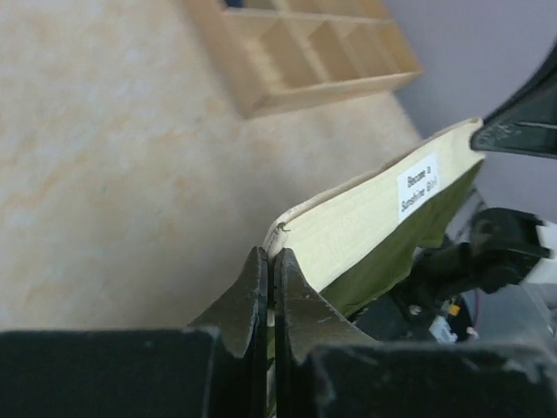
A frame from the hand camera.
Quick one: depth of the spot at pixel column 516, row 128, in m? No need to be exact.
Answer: I'd estimate 0.32 m.
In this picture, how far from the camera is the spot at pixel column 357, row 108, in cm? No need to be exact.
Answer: I'd estimate 66 cm.
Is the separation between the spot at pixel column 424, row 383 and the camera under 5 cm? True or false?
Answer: true
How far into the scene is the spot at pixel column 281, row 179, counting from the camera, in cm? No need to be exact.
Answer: I'd say 49 cm.
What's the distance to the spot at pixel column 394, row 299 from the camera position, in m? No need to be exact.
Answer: Close to 0.53 m.
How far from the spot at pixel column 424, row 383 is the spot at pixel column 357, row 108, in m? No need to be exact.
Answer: 0.66 m or so.
